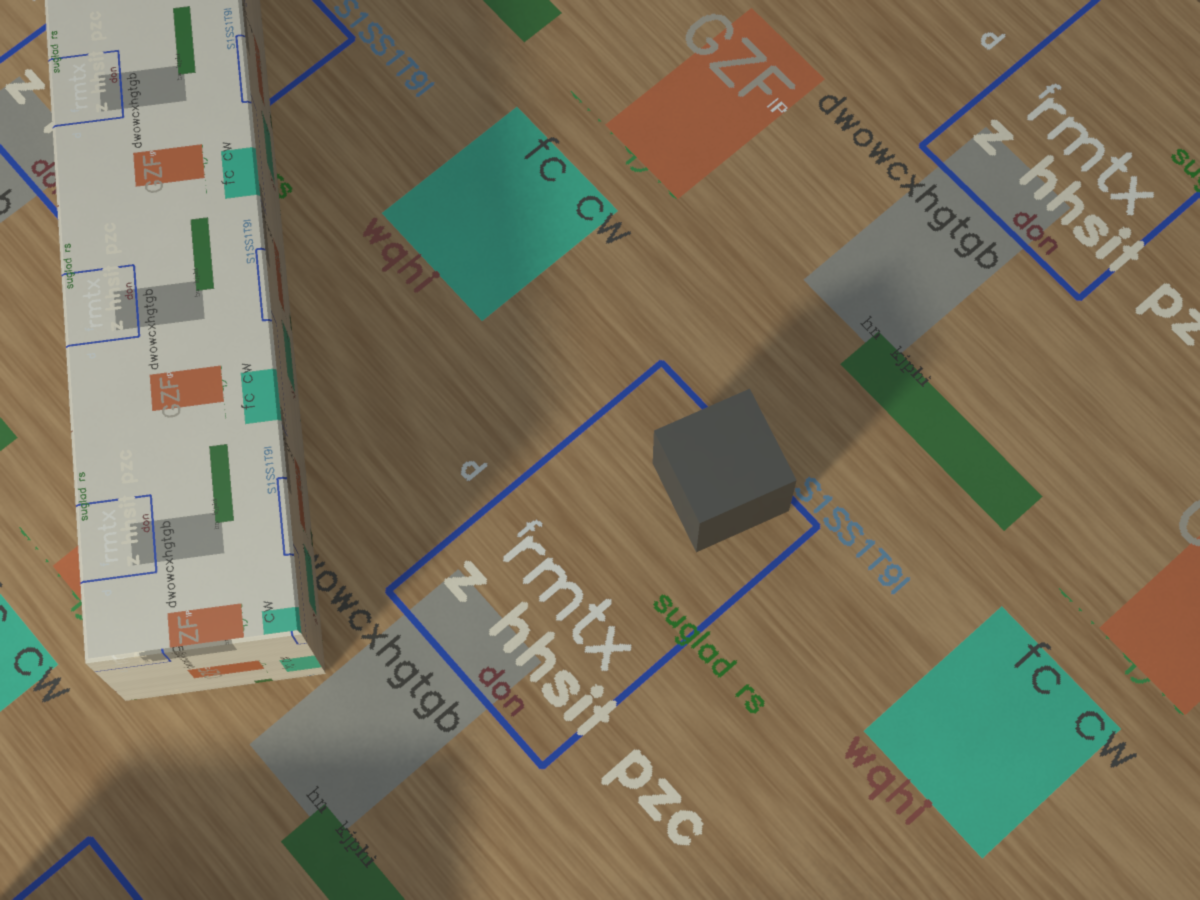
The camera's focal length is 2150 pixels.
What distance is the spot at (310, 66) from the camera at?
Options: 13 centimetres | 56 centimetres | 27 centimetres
56 centimetres
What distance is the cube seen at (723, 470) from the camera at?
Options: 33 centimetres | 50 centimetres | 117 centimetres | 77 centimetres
50 centimetres
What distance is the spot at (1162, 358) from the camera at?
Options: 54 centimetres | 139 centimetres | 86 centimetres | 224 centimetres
54 centimetres
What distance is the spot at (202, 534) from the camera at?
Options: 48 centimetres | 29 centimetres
48 centimetres
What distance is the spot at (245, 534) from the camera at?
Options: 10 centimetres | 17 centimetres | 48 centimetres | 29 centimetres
48 centimetres
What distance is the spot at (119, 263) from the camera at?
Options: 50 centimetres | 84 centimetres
50 centimetres
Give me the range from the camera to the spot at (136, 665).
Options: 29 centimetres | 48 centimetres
48 centimetres
